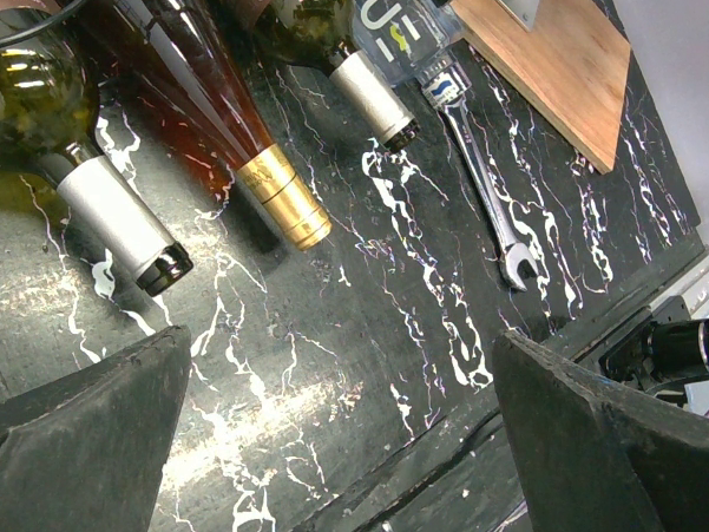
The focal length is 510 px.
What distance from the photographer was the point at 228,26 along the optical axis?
363 mm

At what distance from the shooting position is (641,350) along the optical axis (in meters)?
0.551

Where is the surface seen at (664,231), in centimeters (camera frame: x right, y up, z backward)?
(40.2, 4.4, -66.2)

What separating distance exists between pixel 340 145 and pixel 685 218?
1.839 feet

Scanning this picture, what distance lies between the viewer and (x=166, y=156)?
0.320 metres

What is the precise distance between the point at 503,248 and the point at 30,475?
0.438m

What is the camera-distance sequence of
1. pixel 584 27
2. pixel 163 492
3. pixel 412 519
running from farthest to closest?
pixel 584 27
pixel 412 519
pixel 163 492

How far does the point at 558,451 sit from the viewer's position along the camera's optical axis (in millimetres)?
102

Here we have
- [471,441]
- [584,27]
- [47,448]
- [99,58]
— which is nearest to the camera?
[47,448]

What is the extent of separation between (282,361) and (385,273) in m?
0.110

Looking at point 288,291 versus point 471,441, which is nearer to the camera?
point 288,291

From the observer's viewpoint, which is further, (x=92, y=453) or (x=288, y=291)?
(x=288, y=291)

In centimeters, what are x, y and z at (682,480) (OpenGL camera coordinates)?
(4.2, -2.7, -6.5)

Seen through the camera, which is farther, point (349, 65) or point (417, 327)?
point (417, 327)

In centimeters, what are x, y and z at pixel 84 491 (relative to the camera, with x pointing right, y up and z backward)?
(-4.8, -4.0, -8.8)

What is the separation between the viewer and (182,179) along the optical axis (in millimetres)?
322

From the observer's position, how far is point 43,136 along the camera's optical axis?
0.227m

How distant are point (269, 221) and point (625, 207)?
0.471m

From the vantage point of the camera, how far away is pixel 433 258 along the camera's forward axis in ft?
1.397

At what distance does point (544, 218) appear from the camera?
522 mm

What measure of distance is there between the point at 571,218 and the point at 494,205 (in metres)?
0.126

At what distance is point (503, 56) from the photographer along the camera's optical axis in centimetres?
52.0

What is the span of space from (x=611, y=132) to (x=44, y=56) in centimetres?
59.4
